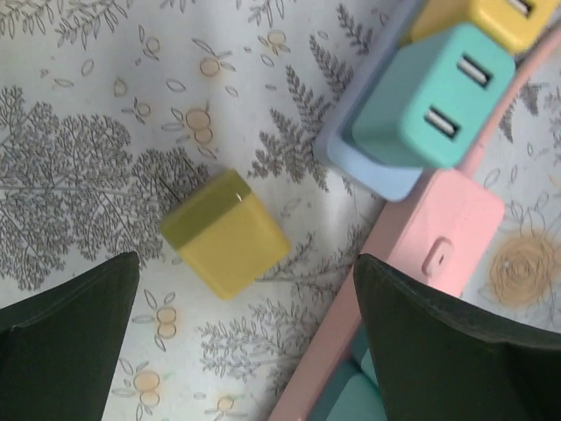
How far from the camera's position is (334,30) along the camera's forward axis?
180mm

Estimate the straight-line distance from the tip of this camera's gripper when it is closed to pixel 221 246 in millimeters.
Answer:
15

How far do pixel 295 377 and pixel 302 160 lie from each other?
10.6 cm

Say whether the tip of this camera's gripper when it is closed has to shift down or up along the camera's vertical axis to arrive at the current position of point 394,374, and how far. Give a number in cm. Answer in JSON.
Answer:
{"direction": "down", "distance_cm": 2.7}

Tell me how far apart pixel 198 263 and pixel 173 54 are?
0.09 m

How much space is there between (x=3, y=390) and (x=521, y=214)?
0.24 metres

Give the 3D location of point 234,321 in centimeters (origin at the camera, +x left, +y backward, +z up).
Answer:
(2.4, -19.0, -5.6)

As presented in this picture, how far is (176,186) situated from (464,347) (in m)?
0.14

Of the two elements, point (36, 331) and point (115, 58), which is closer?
point (36, 331)

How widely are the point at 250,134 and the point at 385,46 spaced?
69mm

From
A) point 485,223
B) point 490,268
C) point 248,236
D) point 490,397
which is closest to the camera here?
point 490,397

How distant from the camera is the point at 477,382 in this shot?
0.07 m

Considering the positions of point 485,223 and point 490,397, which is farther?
point 485,223

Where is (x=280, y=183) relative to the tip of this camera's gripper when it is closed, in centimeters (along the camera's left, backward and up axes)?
(-1.3, -3.6, 3.3)

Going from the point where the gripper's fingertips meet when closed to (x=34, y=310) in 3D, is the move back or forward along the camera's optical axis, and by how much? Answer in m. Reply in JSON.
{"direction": "back", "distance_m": 0.064}

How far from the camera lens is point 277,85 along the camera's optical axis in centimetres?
17.8

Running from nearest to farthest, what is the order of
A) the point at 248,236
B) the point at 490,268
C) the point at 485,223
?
the point at 248,236 < the point at 485,223 < the point at 490,268

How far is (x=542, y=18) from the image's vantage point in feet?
0.40

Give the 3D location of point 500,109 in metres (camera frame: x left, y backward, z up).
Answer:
(-0.107, -0.191, 0.049)

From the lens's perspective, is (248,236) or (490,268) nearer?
(248,236)

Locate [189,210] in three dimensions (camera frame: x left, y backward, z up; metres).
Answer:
(0.037, -0.151, 0.000)

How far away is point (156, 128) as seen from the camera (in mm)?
169

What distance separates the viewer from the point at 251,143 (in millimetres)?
179

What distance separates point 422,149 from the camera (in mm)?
119

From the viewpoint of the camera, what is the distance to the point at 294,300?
0.640 ft

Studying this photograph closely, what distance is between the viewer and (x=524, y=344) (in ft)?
0.22

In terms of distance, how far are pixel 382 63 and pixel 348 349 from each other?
120 millimetres
